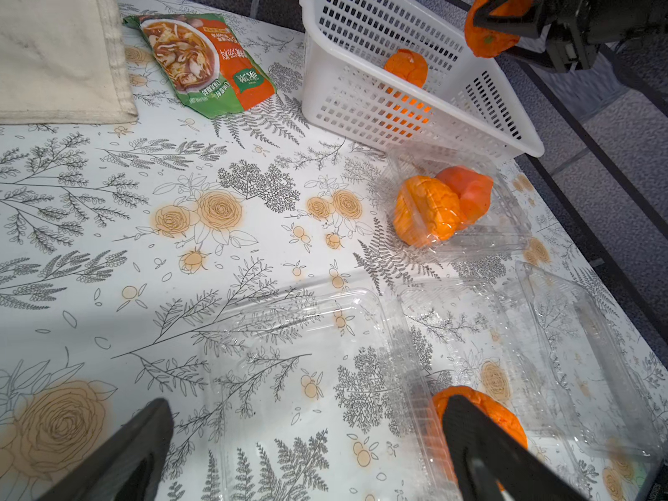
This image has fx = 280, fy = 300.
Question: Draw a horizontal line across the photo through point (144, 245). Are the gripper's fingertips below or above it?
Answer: The gripper's fingertips appear below point (144, 245) in the photo.

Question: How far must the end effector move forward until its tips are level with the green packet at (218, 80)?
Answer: Around 307 mm to go.

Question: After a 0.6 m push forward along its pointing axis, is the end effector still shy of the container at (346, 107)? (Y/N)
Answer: N

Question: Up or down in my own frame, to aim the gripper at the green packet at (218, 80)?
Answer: You'd move up.

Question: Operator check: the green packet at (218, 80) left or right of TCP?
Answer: Left, judging by the image.

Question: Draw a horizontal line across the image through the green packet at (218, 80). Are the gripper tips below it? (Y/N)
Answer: Y.

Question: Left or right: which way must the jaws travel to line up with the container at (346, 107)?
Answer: Right, that's it.

